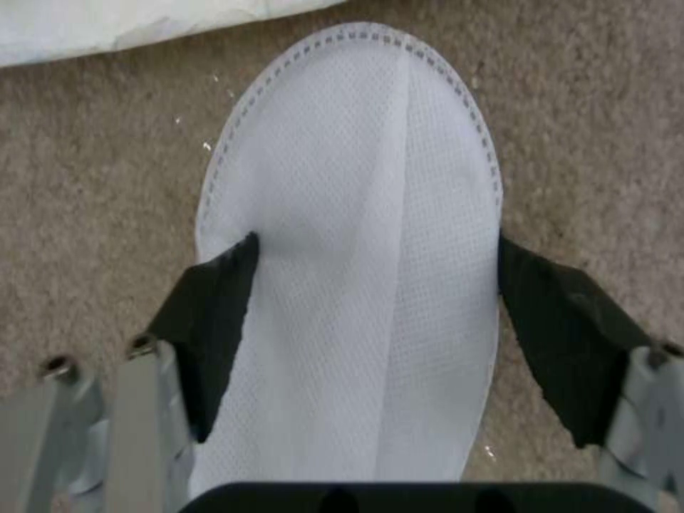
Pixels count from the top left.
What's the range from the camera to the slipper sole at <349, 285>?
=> 12.9 centimetres
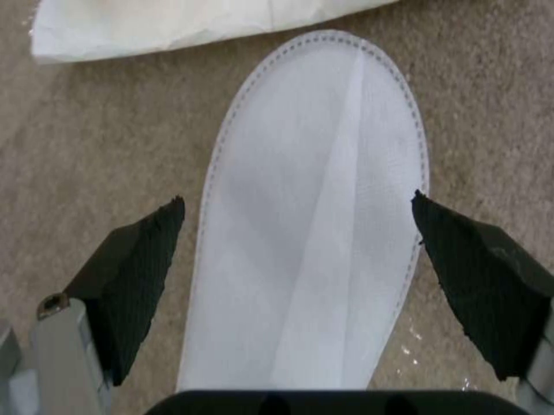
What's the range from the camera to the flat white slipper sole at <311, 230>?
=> 13.7 centimetres
